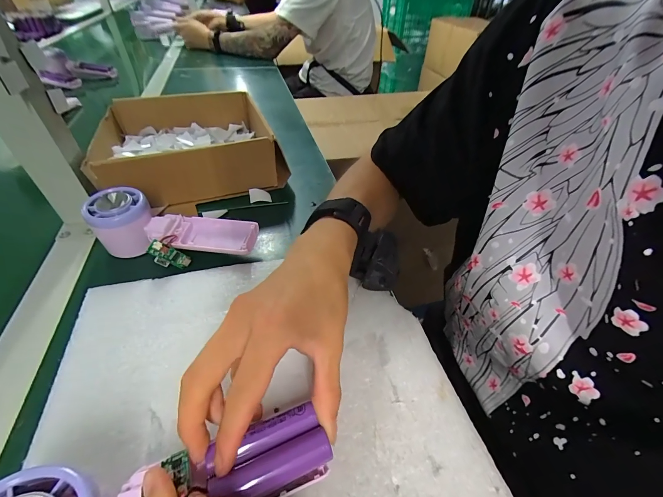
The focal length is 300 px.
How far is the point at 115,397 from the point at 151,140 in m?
0.386

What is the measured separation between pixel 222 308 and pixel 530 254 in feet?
0.830

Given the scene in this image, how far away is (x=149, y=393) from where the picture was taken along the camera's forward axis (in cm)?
21.7

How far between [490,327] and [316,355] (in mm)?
162

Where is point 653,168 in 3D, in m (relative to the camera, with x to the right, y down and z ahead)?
(0.158, -0.039, 0.148)

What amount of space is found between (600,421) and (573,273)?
10.5 cm

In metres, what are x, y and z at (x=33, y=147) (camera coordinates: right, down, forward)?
(-0.297, -0.101, 0.301)

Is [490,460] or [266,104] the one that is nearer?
[490,460]

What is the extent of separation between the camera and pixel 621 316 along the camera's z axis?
0.575 ft

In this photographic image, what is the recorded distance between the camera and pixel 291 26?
943mm

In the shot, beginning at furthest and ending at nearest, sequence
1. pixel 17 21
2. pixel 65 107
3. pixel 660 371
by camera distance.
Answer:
1. pixel 17 21
2. pixel 65 107
3. pixel 660 371

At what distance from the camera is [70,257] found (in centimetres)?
32.7

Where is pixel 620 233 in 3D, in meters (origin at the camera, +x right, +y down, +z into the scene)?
(0.158, -0.008, 0.165)

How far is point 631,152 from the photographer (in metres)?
0.154

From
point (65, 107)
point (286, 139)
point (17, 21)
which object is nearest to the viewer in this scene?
point (286, 139)

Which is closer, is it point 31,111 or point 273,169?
point 31,111

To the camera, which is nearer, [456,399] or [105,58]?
[456,399]

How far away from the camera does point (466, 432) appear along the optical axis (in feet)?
0.668

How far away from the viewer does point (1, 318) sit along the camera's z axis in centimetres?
96.6

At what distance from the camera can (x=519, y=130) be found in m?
0.204

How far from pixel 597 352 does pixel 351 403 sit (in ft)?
0.551

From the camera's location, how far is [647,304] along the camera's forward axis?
160 millimetres

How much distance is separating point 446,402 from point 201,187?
35.0 cm
